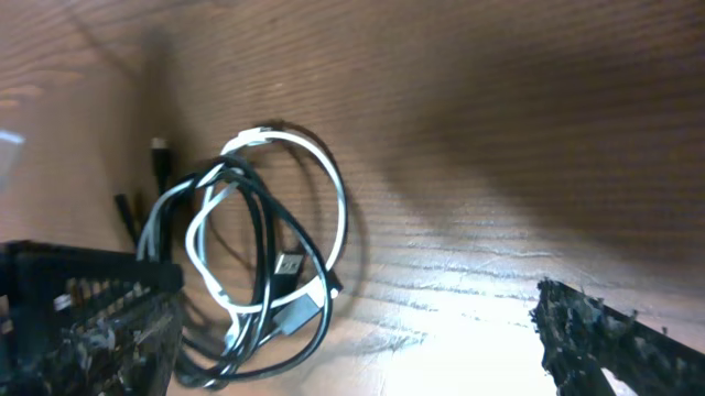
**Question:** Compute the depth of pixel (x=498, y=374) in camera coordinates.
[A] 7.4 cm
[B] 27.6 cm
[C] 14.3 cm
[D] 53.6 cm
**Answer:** C

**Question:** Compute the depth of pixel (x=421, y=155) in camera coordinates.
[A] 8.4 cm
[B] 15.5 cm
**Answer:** B

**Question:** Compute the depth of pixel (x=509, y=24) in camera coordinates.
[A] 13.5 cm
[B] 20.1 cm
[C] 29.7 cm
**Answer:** A

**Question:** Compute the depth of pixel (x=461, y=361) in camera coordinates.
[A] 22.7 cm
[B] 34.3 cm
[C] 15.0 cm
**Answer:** C

